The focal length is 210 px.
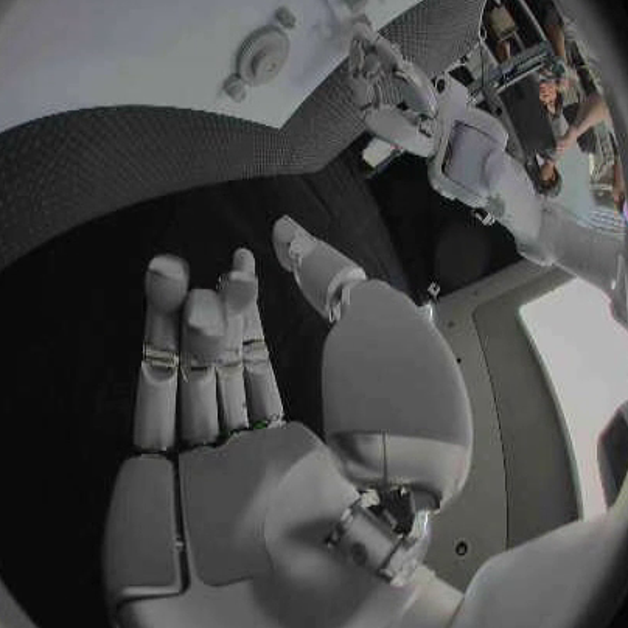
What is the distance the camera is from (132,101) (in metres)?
0.10

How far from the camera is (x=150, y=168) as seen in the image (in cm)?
18.2

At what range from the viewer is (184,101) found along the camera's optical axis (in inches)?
5.52

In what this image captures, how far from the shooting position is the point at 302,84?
240mm

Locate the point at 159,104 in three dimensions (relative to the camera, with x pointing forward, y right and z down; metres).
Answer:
(0.120, -0.137, -0.157)

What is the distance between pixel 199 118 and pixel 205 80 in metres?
0.05

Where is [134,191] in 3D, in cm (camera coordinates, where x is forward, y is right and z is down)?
(18.9, -23.0, -12.8)

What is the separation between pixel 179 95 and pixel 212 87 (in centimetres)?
3.8

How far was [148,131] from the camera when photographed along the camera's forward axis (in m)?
0.14

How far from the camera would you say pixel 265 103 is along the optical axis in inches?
9.17

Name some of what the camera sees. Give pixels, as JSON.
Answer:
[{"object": "board", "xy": [151, 27]}]

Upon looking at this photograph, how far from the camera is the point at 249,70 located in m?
0.15

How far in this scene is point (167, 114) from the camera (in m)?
0.14
